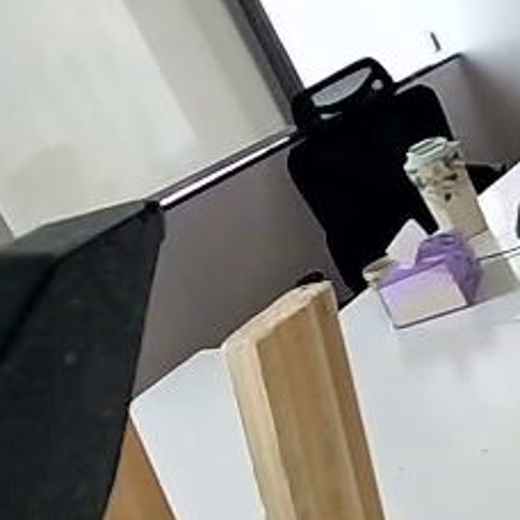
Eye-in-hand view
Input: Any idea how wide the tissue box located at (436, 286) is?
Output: ~2.7 in
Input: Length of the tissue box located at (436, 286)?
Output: ~4.7 in
